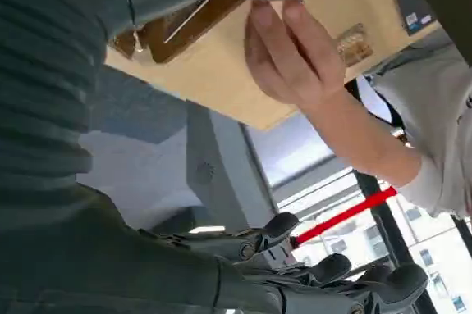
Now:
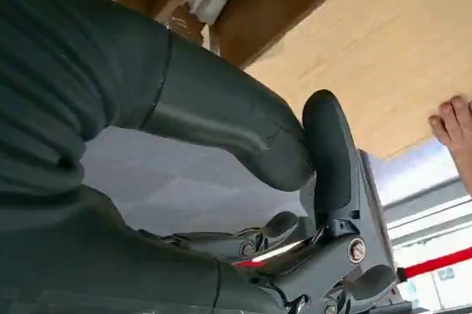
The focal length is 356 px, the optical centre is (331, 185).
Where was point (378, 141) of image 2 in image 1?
[253, 112]
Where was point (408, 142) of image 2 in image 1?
[282, 114]
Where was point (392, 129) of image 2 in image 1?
[267, 103]
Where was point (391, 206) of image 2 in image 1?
[280, 185]
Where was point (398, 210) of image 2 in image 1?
[287, 188]
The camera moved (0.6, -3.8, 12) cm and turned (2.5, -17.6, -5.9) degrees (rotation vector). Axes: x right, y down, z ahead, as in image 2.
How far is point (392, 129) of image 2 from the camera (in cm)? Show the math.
Same point in image 1: (267, 103)
Lens distortion: small
With the camera's turn undone = (267, 103) rotated by (-2.5, 17.6, 5.9) degrees = (385, 119)
Disparity in y = 119 - 129 = -10 px
Pixels from centre = 119 - 185 = -66 px
Depth = (focal length · move down - pixels from centre · move ahead) / disparity = (356 · (-3.8) - (-66) · 12) / (-10) = (-1352.8 - (-792)) / (-10) = -560.8 / (-10) = 56.1 cm
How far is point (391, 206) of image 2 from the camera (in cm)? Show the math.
Same point in image 1: (280, 185)
Lens distortion: small
With the camera's turn undone = (280, 185) rotated by (-2.5, 17.6, 5.9) degrees = (390, 201)
Disparity in y = 201 - 206 = -5 px, too small to triangulate
Depth by eye ≈ 370.3 cm
